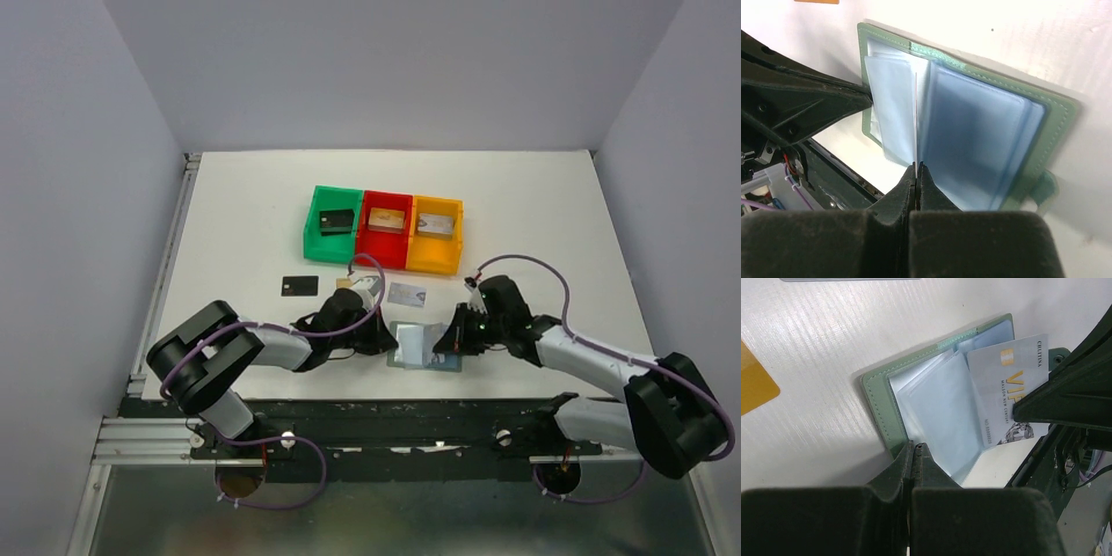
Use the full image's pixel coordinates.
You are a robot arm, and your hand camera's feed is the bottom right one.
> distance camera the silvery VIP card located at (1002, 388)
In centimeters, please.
The silvery VIP card located at (1002, 388) sits about 17.1 centimeters away.
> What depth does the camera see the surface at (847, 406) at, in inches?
4.9 inches from the camera.
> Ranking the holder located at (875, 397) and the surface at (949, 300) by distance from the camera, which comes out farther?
Farther: the surface at (949, 300)
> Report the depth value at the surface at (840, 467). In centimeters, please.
About 12.6 centimeters.
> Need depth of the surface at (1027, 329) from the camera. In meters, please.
It's 0.240 meters away.
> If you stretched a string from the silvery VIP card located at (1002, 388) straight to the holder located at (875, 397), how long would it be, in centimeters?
Looks like 9.5 centimeters.
